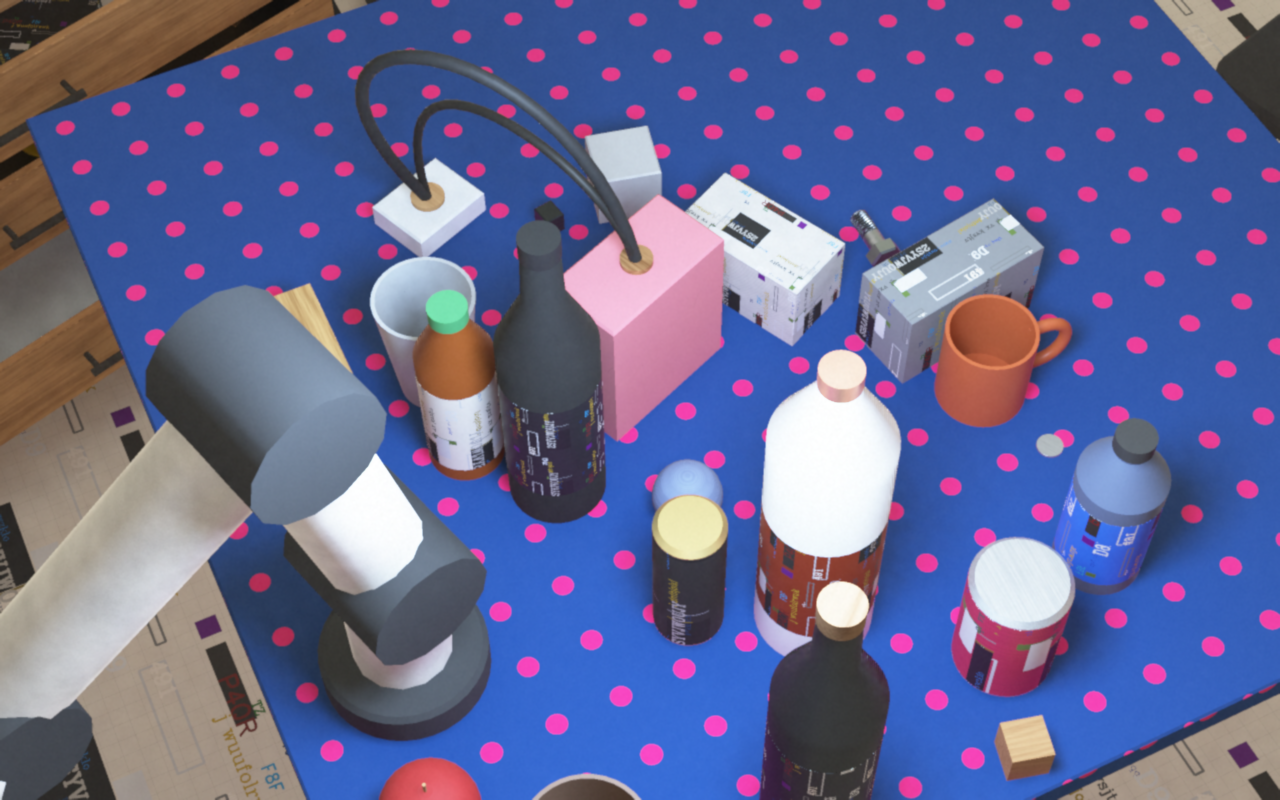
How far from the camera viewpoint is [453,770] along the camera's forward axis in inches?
55.36

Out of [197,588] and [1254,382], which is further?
[197,588]

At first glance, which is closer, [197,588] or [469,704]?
[469,704]

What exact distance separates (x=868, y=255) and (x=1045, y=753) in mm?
469

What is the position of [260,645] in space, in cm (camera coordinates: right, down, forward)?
(-28.2, 18.3, 152.8)

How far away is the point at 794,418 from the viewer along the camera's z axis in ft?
4.335

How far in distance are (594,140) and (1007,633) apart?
0.576 meters

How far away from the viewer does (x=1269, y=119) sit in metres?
2.385

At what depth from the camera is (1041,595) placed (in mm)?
1420

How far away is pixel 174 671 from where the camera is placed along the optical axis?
2.499m

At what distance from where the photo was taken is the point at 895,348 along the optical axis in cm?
163.6

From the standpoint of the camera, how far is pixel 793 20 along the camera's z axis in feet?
6.205

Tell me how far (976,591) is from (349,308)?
1.937 ft

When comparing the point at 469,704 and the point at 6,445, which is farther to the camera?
the point at 6,445

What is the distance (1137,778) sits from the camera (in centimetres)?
240.7

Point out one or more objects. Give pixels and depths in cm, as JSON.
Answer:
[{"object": "box", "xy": [941, 281], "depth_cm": 161.4}]

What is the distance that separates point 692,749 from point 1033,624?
0.855ft

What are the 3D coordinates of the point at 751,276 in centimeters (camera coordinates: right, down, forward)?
(8.9, -9.9, 164.8)
